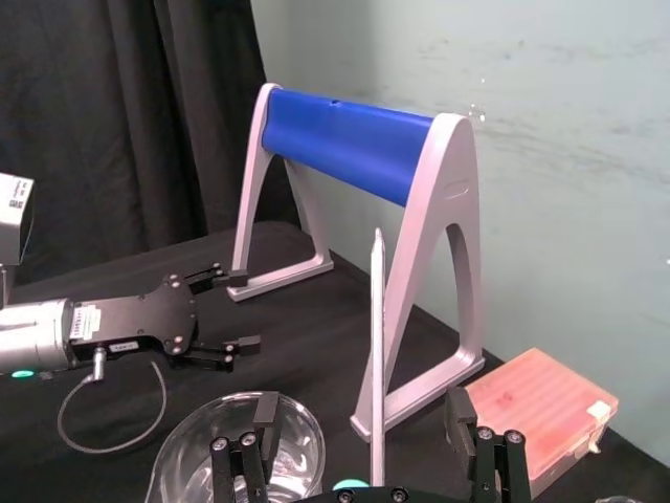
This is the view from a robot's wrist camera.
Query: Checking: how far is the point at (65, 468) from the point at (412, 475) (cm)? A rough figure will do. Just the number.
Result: 30
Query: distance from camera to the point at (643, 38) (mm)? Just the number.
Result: 479
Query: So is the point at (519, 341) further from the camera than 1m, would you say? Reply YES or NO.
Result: NO
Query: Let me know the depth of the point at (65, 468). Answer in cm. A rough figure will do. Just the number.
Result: 36
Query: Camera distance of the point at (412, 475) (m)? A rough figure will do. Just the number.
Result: 0.34
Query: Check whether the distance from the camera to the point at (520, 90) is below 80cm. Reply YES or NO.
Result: YES
